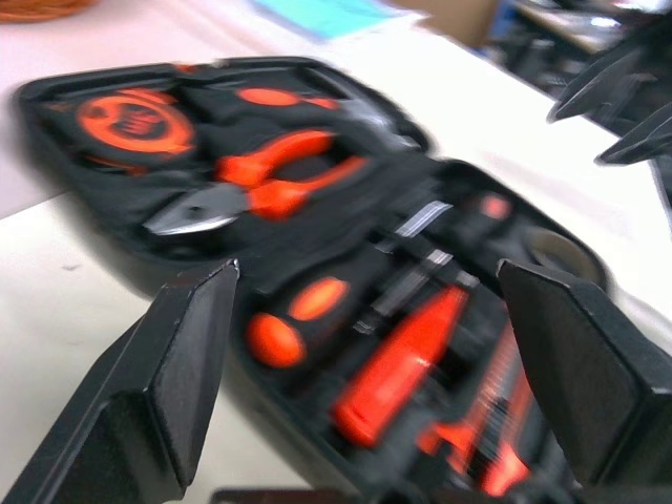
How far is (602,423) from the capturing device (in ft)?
0.22

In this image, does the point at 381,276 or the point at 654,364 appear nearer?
the point at 654,364

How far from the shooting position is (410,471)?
0.14 m

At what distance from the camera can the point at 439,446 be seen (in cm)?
15.2

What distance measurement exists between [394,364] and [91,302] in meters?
0.12

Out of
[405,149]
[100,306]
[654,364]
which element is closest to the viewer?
[654,364]

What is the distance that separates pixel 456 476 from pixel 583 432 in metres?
0.09

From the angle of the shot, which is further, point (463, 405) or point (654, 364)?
point (463, 405)

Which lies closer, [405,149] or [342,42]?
[405,149]

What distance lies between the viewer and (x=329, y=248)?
0.608ft

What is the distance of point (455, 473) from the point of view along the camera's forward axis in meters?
0.15

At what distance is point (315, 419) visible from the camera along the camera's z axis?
0.459ft

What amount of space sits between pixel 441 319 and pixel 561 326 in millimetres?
118

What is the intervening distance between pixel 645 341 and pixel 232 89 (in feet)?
0.78

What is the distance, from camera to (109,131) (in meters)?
0.19

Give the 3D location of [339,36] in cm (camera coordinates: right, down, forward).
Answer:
(0.4, -23.4, 44.2)

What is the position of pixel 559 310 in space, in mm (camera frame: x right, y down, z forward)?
(42, 11, 78)

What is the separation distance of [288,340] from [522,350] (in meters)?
0.08

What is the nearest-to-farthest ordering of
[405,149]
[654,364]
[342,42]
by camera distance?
1. [654,364]
2. [405,149]
3. [342,42]

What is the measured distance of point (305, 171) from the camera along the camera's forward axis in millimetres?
228

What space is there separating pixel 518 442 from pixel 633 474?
0.379 ft

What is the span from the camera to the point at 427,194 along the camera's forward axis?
252mm

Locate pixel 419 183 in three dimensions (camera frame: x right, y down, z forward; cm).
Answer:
(5.2, -4.4, 25.6)
